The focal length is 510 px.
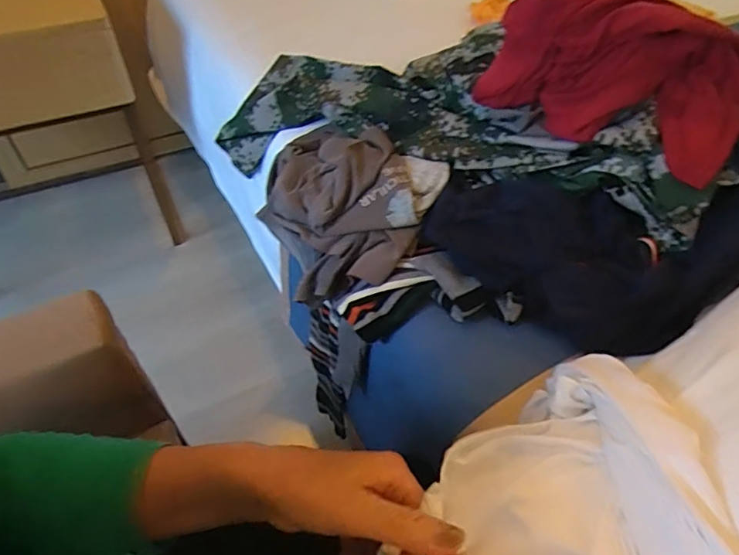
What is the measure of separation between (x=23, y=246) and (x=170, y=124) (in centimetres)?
52.7

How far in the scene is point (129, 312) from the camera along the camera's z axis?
1.30 meters

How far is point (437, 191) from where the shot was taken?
61.1 centimetres

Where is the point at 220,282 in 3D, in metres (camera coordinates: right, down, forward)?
(-0.391, 0.012, 1.337)

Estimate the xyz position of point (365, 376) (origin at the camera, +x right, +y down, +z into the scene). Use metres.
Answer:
(-0.005, 0.126, 0.653)

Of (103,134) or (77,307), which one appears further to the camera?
(103,134)

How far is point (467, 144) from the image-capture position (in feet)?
2.06

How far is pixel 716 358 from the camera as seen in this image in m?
0.33

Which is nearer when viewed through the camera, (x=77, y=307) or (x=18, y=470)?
(x=18, y=470)

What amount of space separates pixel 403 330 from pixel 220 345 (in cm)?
77.4

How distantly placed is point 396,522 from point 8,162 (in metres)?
1.62

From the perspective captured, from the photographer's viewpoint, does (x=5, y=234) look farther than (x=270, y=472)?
Yes

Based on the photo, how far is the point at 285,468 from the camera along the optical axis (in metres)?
0.32

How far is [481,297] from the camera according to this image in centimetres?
55.6

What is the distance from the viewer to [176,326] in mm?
1271

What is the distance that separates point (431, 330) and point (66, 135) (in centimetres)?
135.1

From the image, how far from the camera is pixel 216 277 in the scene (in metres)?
1.35

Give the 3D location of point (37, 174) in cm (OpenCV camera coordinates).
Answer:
(-98.7, -30.9, 150.2)

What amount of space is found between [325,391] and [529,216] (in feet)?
1.66

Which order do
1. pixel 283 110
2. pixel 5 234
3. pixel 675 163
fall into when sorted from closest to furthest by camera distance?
pixel 675 163, pixel 283 110, pixel 5 234

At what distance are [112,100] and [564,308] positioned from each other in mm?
953

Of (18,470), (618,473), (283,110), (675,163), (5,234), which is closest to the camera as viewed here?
(618,473)

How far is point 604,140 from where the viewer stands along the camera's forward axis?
0.53 meters
